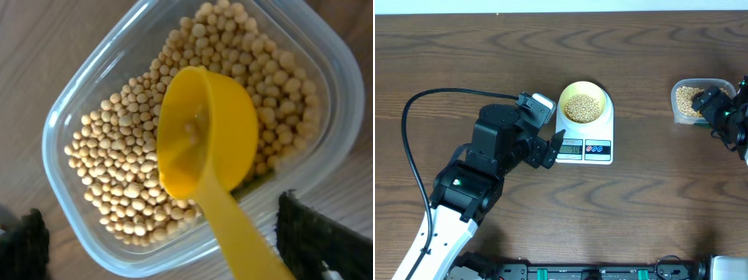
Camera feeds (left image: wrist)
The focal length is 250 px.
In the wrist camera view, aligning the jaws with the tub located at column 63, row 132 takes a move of 59 mm left and 7 mm up.
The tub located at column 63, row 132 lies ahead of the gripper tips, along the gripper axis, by 78 mm.
